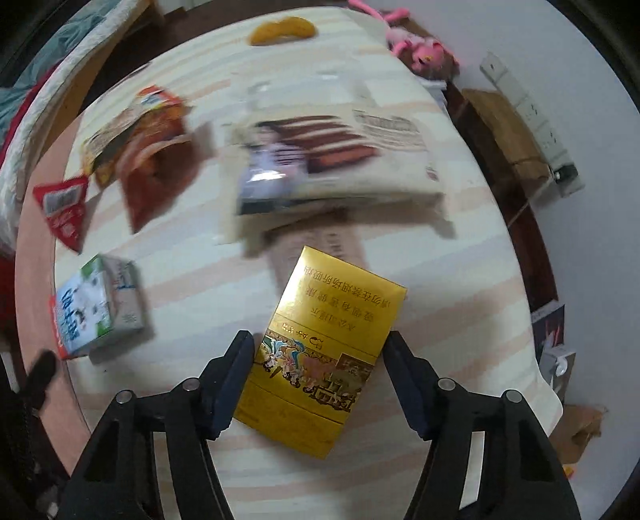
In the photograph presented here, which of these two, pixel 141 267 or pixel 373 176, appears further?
pixel 141 267

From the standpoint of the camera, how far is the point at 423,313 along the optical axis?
0.137 m

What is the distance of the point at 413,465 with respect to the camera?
0.120m

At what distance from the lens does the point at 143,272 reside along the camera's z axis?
13.9cm

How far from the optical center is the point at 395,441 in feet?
0.400

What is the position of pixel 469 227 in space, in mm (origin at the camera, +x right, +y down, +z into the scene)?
(98, -28, 137)

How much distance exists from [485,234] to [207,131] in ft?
0.689

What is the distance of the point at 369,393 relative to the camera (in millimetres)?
126

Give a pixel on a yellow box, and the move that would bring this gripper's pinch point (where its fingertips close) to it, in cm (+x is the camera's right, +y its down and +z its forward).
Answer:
[320,352], offset (0.0, 0.4, -1.0)

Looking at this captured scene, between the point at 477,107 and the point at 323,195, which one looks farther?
the point at 477,107

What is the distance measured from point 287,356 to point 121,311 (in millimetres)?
106

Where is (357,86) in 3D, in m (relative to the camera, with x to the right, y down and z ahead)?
(0.030, -0.146, 0.153)

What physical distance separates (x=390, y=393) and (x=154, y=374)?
0.500 ft

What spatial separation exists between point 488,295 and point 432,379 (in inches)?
3.74

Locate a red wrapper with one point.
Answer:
[64,208]

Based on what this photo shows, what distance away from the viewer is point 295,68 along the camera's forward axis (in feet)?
0.517

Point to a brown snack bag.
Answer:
(152, 164)

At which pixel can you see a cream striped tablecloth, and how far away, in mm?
(192, 256), 139 mm

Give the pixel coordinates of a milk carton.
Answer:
(95, 308)

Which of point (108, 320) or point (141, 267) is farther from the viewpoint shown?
point (141, 267)

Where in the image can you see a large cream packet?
[335,160]

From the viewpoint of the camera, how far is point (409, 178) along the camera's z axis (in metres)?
0.115

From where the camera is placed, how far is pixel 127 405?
54 mm
